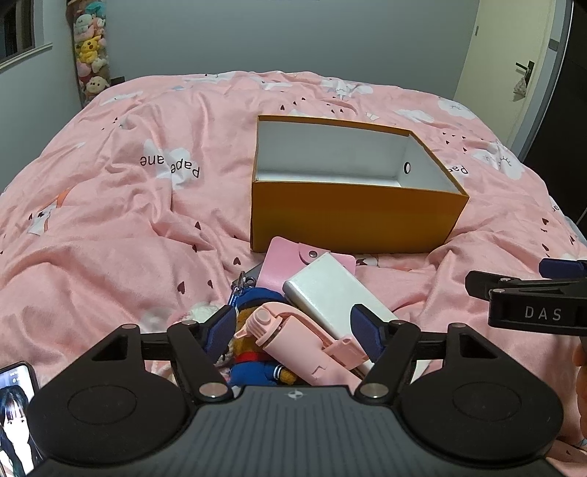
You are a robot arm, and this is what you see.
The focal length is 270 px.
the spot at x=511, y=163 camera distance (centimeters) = 54.5
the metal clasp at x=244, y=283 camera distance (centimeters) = 29.2
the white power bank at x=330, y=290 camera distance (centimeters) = 27.6
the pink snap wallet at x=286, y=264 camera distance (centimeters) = 30.6
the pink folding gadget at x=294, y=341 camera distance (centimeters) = 21.4
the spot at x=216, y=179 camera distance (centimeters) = 46.0
